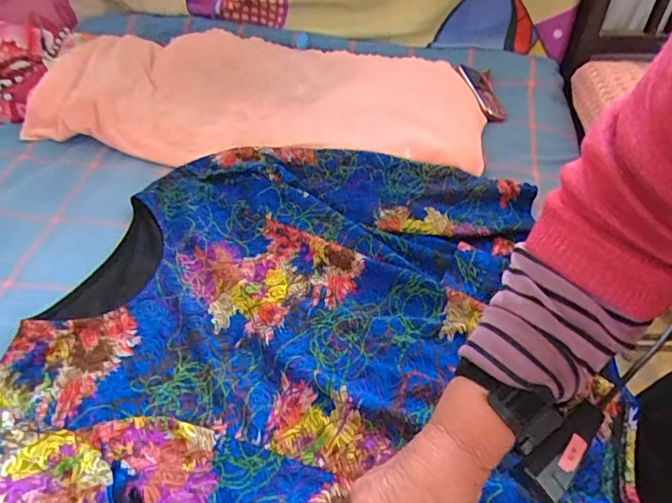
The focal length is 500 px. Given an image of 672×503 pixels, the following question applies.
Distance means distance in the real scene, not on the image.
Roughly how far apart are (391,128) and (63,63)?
0.525 metres

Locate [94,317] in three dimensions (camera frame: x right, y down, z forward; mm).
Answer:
(-249, 68, 512)

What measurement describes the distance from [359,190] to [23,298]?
0.413 metres

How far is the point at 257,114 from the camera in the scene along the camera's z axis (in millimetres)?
758

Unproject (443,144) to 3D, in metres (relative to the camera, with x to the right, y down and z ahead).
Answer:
(0.152, -0.152, 0.700)

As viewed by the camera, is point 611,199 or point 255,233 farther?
point 255,233

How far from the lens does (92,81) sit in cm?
72.7

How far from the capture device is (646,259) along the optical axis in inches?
11.86

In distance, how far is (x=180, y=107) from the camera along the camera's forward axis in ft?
2.511

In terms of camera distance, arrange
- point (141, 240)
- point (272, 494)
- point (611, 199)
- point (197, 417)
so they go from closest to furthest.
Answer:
point (611, 199), point (272, 494), point (197, 417), point (141, 240)

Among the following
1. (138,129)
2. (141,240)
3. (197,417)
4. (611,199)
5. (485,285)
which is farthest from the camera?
(138,129)

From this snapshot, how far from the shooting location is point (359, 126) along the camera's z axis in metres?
0.719

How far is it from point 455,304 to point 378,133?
0.293m

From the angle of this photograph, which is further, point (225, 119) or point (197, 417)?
point (225, 119)

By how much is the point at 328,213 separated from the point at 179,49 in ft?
1.492

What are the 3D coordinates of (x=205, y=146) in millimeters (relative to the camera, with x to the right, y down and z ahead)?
(-192, -155, 729)

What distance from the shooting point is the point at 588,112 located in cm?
75.3

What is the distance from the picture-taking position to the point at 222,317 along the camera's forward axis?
0.532 meters

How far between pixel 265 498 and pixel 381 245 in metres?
0.284

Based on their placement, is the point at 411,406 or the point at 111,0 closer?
the point at 411,406

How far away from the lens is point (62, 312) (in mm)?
528

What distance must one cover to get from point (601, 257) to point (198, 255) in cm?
42.7

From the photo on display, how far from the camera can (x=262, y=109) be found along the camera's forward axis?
758 mm
